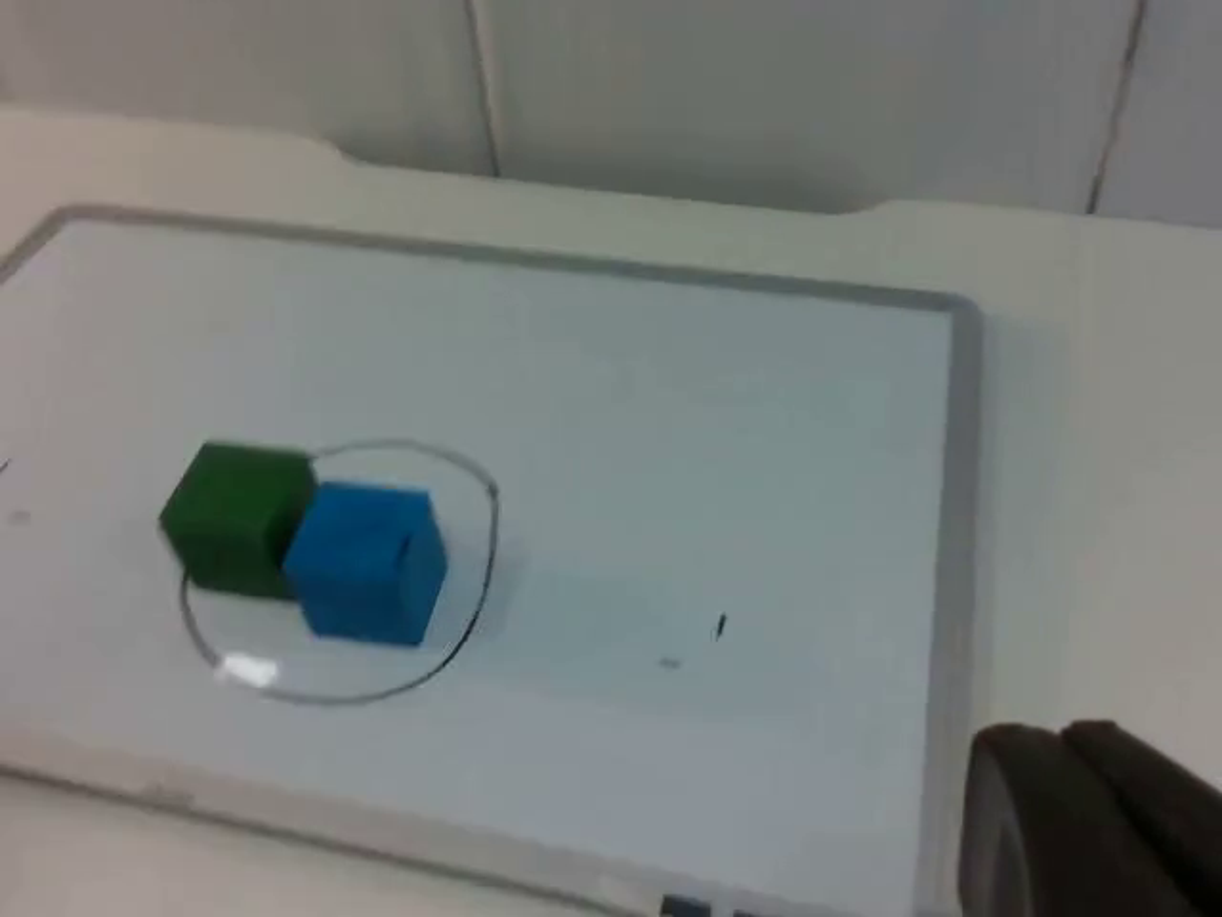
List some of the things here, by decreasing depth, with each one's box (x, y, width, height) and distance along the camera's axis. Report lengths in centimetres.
1. whiteboard: [0, 218, 976, 699], 50.0 cm
2. green cube: [160, 443, 157, 155], 48.9 cm
3. blue cube: [283, 483, 164, 163], 46.9 cm

